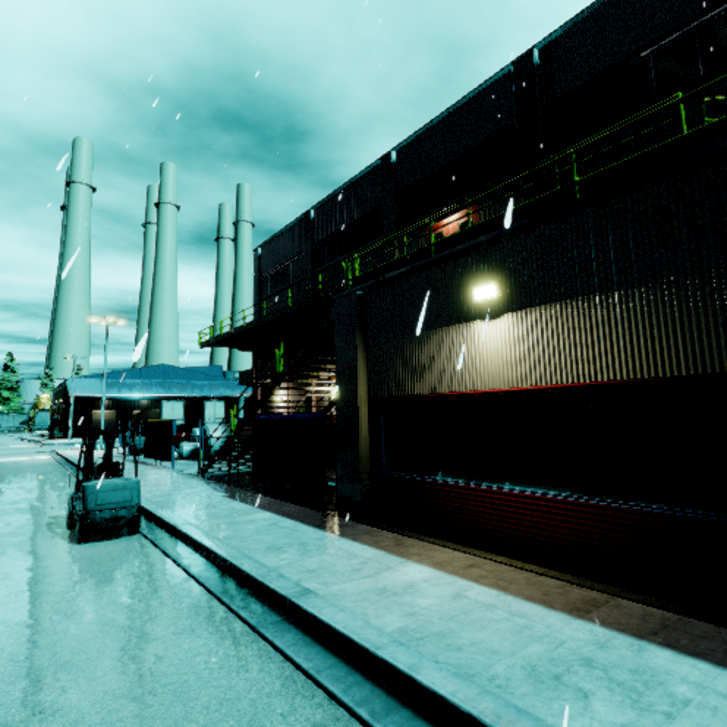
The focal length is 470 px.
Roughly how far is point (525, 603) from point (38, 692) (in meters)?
4.83

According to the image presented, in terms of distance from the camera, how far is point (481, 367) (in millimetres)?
7780

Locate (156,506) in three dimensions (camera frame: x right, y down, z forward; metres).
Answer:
(-5.10, 3.50, 11.91)

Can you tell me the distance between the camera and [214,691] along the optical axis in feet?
14.3

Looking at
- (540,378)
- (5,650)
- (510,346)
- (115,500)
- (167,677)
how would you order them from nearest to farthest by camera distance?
(167,677)
(5,650)
(540,378)
(510,346)
(115,500)

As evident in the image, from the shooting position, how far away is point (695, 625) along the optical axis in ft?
15.1

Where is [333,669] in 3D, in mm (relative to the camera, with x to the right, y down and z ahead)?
(-269, 2829, 4485)

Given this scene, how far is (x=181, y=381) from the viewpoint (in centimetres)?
7189

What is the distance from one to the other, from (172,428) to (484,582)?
19.2 meters

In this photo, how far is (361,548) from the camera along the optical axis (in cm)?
765

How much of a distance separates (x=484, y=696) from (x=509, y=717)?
10.7 inches

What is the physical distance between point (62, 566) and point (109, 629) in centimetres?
332

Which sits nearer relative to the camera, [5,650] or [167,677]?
[167,677]

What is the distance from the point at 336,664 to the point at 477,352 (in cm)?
499

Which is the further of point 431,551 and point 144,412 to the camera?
point 144,412

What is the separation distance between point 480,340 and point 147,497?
1060cm

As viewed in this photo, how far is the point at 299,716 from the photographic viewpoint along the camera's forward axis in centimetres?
394

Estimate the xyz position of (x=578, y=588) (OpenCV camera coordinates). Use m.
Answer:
(2.58, 2.68, 5.65)

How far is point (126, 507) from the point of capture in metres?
9.93

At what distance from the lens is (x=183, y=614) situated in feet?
19.8

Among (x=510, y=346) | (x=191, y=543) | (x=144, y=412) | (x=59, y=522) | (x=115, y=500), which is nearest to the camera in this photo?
(x=510, y=346)

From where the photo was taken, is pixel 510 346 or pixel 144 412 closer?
pixel 510 346

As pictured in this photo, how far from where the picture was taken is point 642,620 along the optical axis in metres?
4.74
